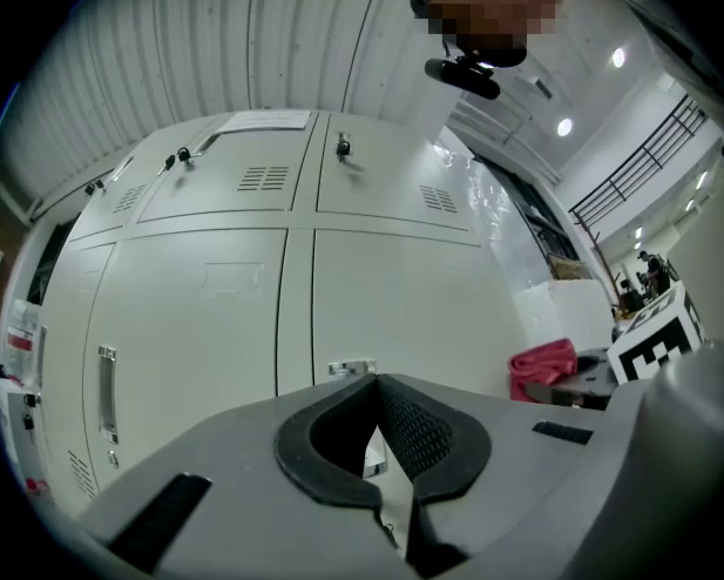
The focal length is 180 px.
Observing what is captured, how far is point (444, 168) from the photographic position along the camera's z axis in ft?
1.133

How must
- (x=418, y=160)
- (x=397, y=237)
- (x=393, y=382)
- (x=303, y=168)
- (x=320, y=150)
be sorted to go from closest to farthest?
1. (x=393, y=382)
2. (x=397, y=237)
3. (x=303, y=168)
4. (x=320, y=150)
5. (x=418, y=160)

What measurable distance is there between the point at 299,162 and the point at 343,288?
232 millimetres

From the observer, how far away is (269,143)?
25.6 centimetres

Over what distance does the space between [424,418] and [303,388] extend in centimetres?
10.6

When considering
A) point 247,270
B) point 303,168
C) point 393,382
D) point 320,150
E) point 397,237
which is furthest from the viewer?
point 320,150

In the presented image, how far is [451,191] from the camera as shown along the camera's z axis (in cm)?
30.4

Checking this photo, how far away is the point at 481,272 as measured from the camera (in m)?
0.231

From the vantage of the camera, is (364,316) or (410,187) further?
(410,187)

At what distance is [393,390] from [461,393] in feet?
0.116

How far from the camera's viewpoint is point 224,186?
0.199 metres

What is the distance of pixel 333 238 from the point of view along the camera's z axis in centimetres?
19.8

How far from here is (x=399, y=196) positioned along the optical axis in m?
0.257

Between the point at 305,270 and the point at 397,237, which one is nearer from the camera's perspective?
the point at 305,270

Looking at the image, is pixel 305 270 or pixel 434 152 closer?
pixel 305 270

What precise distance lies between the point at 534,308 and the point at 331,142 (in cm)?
46.7

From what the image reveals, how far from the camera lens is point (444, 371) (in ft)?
0.536

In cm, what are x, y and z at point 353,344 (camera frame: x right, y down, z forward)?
(-0.8, 5.0, 15.8)

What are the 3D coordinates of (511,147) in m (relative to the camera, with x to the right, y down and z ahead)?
(3.188, -3.105, 2.444)

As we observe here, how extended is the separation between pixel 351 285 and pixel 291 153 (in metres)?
0.270

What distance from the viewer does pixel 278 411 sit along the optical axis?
0.065 meters

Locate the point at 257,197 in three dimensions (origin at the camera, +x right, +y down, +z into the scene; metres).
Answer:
(-0.139, -0.121, 0.201)

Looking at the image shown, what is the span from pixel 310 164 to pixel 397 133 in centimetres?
31.4
